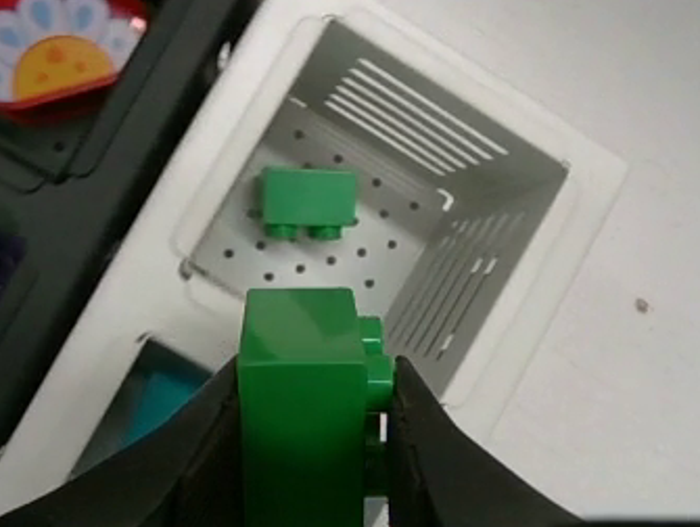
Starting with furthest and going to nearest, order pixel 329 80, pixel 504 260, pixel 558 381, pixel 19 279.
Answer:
pixel 558 381, pixel 329 80, pixel 504 260, pixel 19 279

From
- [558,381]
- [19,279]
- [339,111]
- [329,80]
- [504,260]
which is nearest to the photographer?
[19,279]

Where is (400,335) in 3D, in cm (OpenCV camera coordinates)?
(1.7, 2.5, 28.1)

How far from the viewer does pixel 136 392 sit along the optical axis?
0.273 meters

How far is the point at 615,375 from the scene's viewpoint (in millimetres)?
360

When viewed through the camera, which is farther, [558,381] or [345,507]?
[558,381]

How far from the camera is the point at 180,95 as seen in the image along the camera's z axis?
20.2cm

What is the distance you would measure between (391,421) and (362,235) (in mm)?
203

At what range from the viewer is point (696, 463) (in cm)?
36.7

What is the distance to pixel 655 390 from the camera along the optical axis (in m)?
0.363

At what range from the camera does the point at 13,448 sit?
0.196 m

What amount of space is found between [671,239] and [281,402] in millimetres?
286

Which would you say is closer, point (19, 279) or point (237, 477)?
point (237, 477)

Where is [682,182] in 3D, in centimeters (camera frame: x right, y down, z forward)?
(14.9, -3.6, 36.5)

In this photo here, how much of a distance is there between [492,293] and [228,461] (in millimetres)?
126

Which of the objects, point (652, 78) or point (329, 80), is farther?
point (652, 78)

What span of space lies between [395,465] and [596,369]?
10.83 inches

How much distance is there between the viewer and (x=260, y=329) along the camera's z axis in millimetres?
137

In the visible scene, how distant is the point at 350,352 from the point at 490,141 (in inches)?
4.77

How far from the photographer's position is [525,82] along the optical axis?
0.353 m

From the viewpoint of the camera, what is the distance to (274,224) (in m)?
0.282

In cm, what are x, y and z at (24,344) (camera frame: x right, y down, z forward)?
(-7.8, 1.9, 19.6)

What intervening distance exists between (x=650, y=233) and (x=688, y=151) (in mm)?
41
